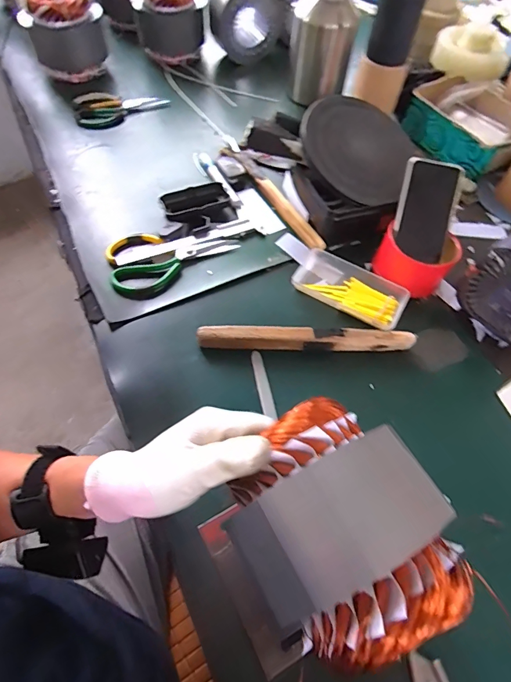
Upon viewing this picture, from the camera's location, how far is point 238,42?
94.4cm

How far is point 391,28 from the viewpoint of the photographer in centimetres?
66.1

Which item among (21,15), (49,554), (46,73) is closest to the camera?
(49,554)

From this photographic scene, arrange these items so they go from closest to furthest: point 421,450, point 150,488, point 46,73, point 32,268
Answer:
point 150,488 → point 421,450 → point 46,73 → point 32,268

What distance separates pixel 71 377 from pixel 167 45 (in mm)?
995

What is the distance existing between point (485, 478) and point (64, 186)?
2.455ft

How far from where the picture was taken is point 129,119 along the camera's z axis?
813 mm

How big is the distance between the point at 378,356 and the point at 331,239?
209mm

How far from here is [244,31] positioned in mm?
928

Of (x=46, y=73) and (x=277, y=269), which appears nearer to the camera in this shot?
(x=277, y=269)

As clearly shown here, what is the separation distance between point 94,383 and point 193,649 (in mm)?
949

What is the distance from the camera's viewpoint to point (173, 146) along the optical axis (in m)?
0.797

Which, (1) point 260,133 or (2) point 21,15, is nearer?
(1) point 260,133

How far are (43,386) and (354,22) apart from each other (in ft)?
4.306

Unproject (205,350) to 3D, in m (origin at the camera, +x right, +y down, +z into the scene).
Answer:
(-0.066, 0.012, 0.523)

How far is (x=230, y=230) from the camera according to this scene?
631 mm

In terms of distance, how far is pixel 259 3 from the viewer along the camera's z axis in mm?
868

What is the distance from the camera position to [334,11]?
73.8cm

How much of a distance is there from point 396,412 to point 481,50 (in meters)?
0.797

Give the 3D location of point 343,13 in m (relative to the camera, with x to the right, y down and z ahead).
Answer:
(0.163, -0.607, 0.736)

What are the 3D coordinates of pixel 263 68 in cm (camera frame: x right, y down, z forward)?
(2.0, -68.0, 99.2)

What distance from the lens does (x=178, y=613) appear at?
54.9 centimetres

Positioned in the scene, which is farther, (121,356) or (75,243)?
(75,243)
